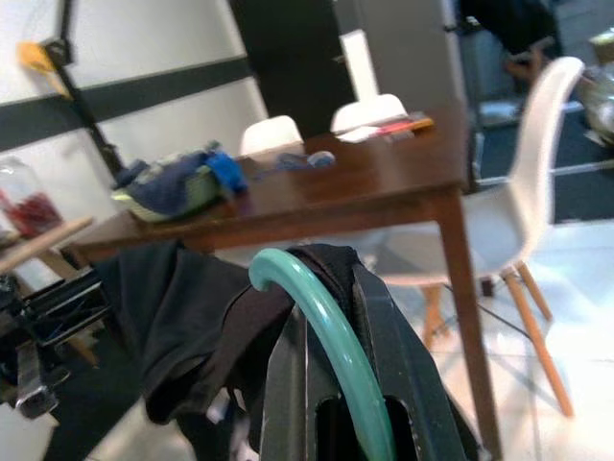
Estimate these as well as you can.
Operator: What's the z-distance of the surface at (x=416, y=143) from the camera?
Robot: 35.2 in
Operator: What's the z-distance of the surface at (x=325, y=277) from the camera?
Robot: 3.7 in
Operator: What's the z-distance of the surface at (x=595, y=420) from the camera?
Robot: 34.7 in
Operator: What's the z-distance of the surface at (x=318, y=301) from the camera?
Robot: 2.7 in
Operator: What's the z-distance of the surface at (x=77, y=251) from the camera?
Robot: 41.3 in
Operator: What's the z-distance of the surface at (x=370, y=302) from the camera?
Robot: 3.3 in
